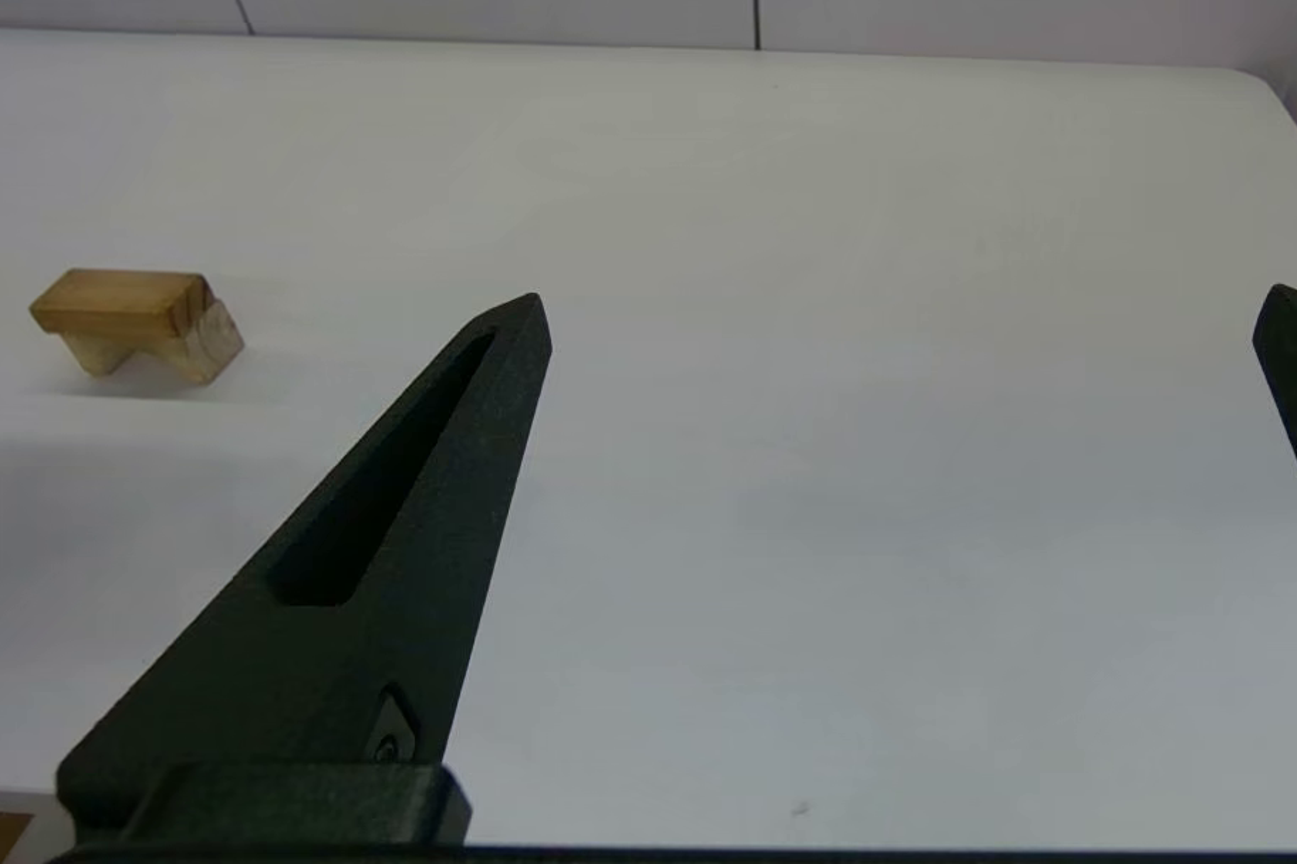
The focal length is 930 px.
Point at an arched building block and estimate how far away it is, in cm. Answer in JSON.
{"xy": [138, 324], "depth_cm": 37.9}
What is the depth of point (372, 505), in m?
0.090
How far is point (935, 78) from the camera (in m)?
0.649
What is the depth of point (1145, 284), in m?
0.472
